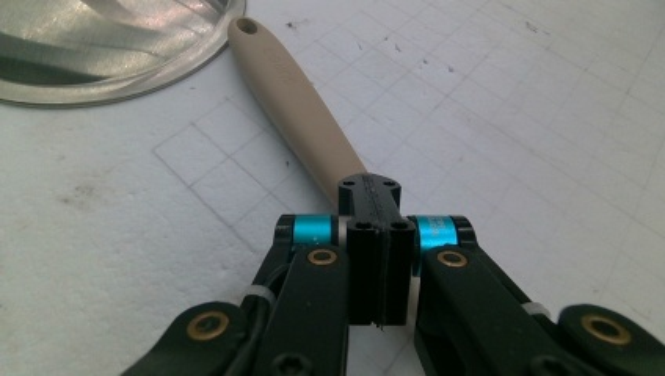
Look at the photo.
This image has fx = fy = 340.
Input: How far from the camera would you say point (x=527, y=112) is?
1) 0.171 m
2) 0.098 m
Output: 1)
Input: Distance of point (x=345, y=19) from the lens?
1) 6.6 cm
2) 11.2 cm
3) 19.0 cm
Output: 3)
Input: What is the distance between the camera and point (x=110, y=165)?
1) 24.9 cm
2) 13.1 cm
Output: 2)
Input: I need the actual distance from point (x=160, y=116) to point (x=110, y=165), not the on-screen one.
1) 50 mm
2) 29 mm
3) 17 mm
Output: 2)
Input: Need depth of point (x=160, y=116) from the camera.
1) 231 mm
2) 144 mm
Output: 2)
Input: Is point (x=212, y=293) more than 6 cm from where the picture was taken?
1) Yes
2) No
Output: 1)
